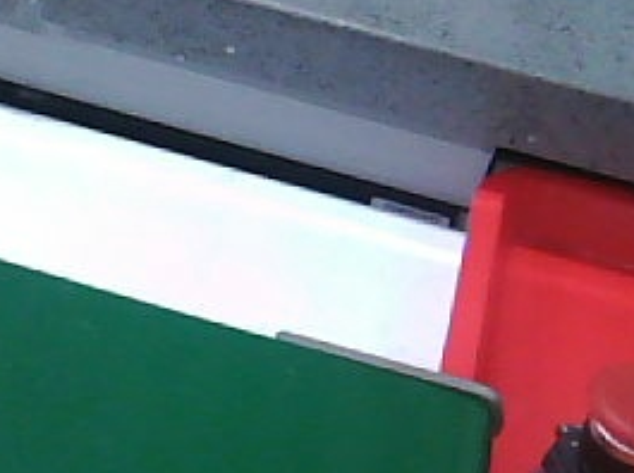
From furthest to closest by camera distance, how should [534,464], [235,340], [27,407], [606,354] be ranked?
[606,354] → [534,464] → [235,340] → [27,407]

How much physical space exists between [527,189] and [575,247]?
0.039 meters

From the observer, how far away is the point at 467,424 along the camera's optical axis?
391 mm

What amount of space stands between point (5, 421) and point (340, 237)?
0.236m

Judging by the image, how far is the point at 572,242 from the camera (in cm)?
56.6

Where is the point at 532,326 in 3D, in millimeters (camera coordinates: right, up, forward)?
(94, -40, 535)

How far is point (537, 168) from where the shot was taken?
0.550 metres

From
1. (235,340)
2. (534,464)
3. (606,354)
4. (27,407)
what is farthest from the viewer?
(606,354)

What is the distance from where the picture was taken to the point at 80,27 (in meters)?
0.538

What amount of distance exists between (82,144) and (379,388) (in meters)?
0.239

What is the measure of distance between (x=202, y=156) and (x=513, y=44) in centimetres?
15.5

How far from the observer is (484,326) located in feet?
1.593

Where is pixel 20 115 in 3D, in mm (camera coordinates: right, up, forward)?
(-146, 60, 573)

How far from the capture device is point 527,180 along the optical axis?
549 mm

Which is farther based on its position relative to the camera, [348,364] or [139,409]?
[348,364]

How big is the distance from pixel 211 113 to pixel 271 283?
0.317 ft

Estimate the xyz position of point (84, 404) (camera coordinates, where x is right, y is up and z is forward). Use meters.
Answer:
(-0.072, -0.053, 0.362)

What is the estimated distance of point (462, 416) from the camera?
392 mm

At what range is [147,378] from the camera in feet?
1.233

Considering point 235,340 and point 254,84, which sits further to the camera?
point 254,84

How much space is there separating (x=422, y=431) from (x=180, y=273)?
16.7 cm

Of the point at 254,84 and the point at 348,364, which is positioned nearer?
the point at 348,364

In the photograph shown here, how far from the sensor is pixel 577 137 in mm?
528
